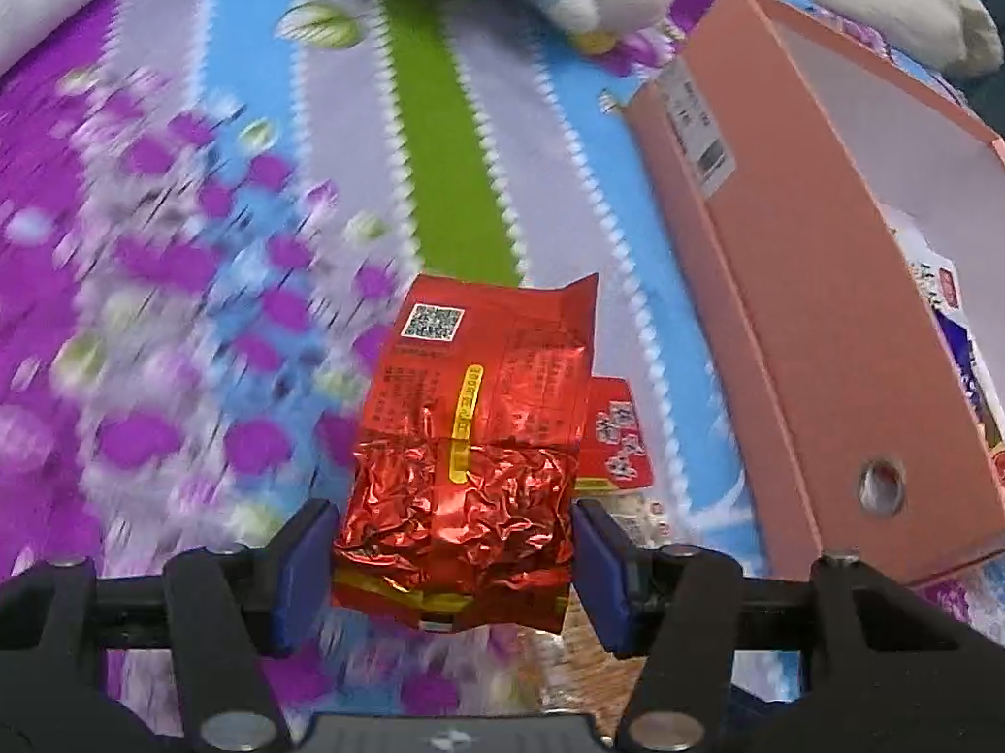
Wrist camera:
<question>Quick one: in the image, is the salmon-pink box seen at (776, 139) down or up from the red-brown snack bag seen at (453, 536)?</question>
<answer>up</answer>
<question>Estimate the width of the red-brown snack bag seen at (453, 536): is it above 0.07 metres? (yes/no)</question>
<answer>No.</answer>
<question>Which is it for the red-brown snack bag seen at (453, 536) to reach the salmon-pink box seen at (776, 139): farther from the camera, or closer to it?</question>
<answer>farther</answer>
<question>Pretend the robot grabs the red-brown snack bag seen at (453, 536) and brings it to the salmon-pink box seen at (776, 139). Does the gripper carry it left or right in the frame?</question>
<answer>right</answer>
